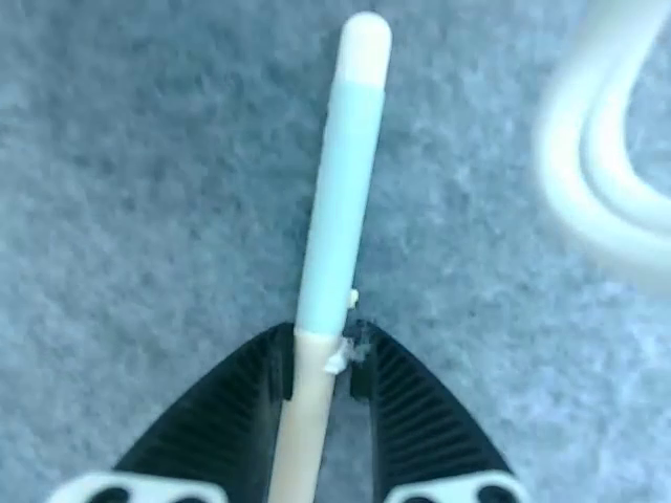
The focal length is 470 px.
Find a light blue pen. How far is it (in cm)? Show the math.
Pixel: (358, 89)
Opposite edges: (305, 255), (354, 263)
Size in the image = √((354 − 305)² + (263 − 255)²) = 50 px
Real size ≈ 1.4 cm
Depth = focal length × real size ÷ size in the image = 470 × 1.4 ÷ 50 = 13.2 cm
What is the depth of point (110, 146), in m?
0.142
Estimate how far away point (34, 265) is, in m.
0.153
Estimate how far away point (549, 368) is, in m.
0.137
